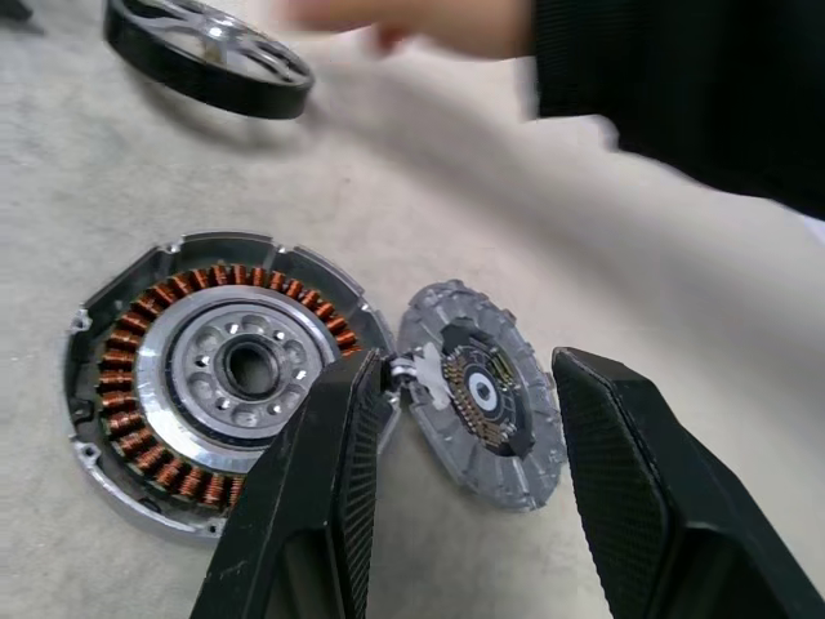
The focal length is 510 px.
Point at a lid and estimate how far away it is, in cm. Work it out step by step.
Location: (482, 406)
Endpoints: (418, 291), (544, 503)
Apparent size = √((544 - 418)² + (503 - 291)²) = 247 px
True size ≈ 8.6 cm
Distance from the camera = focal length · true size / apparent size = 510 · 8.6 / 247 = 17.8 cm
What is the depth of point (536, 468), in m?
0.184
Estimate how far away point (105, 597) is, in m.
0.119
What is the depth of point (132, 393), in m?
0.128
